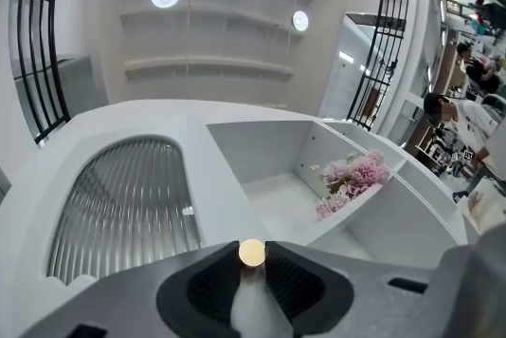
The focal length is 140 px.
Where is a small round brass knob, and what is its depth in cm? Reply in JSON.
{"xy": [252, 253], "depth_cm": 9.4}
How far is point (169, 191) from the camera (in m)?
0.154
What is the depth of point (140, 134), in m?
0.237
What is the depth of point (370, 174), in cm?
23.6
